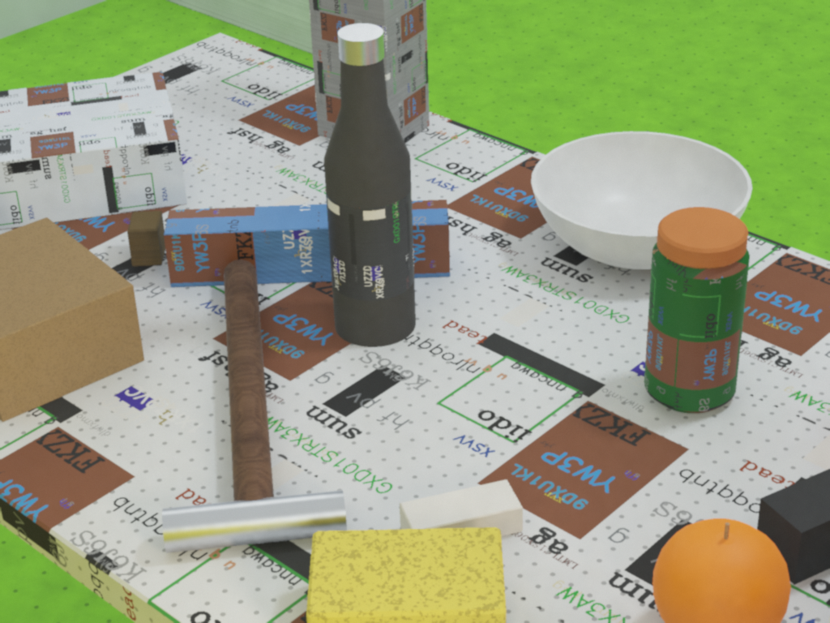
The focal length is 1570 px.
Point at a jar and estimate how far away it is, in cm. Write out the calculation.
Location: (696, 309)
Edges: (685, 412), (705, 207)
Size in pixels = sqrt((705 - 685)^2 + (412 - 207)^2) = 206 px
Physical size: about 13.8 cm
Distance = focal length * physical size / size in pixels = 1570 * 13.8 / 206 = 105.2 cm
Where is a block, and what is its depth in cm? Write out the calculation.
Location: (147, 238)
Edges: (144, 212), (147, 265)
Size in pixels = sqrt((147 - 144)^2 + (265 - 212)^2) = 53 px
Physical size: about 4.2 cm
Distance = focal length * physical size / size in pixels = 1570 * 4.2 / 53 = 124.4 cm
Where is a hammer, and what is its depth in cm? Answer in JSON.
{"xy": [249, 450], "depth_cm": 99.7}
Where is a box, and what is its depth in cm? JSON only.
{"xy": [283, 242], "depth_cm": 119.2}
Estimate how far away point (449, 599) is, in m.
0.858
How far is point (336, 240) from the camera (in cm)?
110.0
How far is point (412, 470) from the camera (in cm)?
101.7
